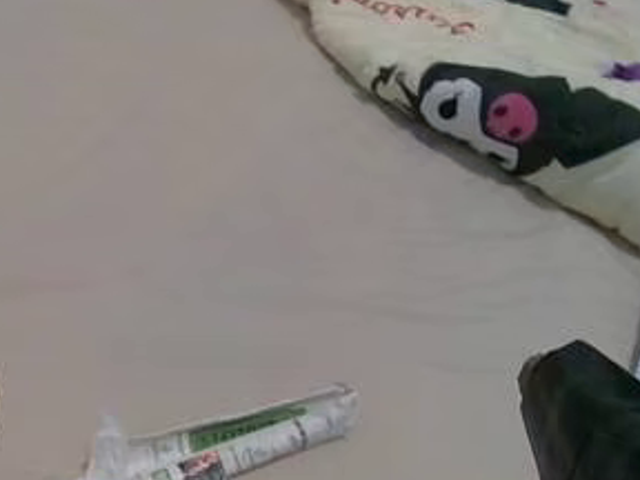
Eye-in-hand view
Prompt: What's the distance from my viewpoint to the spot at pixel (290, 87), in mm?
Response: Roughly 868mm

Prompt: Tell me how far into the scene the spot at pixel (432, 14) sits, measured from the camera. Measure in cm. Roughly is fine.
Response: Roughly 95cm

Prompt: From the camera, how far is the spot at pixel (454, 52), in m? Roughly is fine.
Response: Roughly 0.87m

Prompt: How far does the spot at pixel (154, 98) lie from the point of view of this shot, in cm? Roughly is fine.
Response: Roughly 82cm

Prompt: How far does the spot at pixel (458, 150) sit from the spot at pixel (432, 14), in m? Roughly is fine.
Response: Roughly 0.19m

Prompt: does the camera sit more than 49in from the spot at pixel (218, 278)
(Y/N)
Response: N

